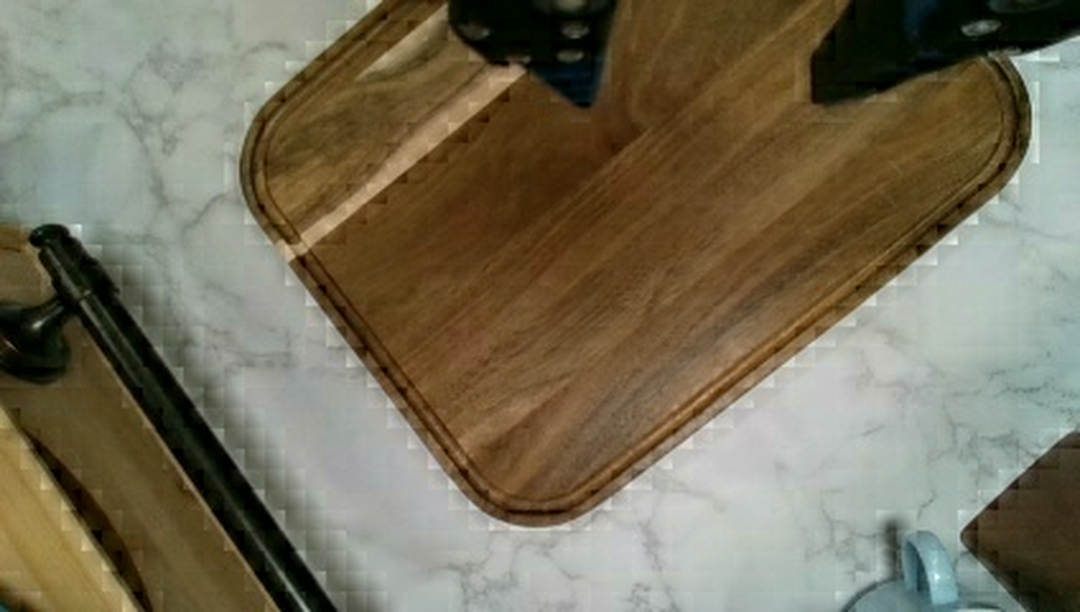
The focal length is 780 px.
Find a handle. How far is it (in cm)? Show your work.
Pixel: (166, 422)
Edges: (162, 435), (197, 411)
Apparent span = √((197 - 162)² + (435 - 411)²) = 42 px
Physical span ≈ 2.0 cm
Depth = focal length × physical span / apparent span = 780 × 2.0 / 42 = 37.1 cm
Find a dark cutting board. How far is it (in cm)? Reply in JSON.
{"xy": [612, 269], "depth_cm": 44.9}
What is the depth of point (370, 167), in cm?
47.1
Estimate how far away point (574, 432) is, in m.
0.44
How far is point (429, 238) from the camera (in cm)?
46.3
